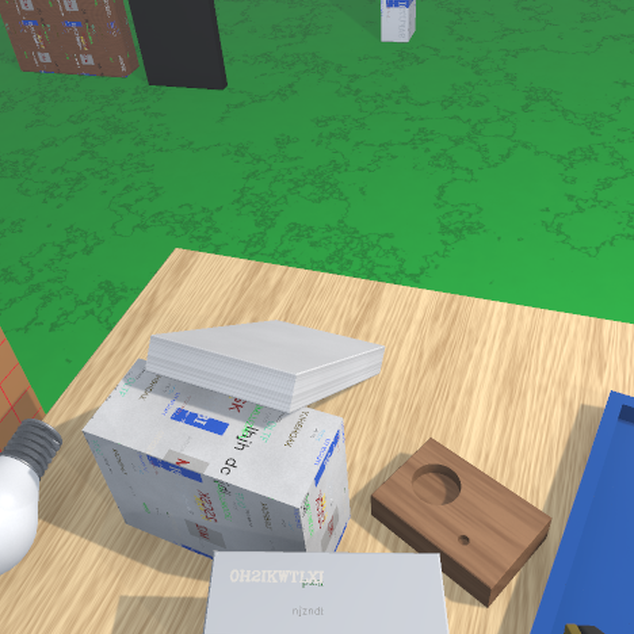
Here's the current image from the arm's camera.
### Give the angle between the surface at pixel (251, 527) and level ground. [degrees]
Around 90°.

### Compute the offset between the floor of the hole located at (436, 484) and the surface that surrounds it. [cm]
Around 0.8 centimeters.

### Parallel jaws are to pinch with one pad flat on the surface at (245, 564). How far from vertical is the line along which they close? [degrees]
Around 0°.

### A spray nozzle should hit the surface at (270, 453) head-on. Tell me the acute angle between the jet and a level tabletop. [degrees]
Around 90°.

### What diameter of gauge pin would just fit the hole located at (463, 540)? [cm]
Around 0.5 centimeters.

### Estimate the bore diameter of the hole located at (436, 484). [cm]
Around 2.3 centimeters.

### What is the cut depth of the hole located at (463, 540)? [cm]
Around 0.3 centimeters.

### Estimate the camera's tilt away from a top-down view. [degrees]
Around 47°.

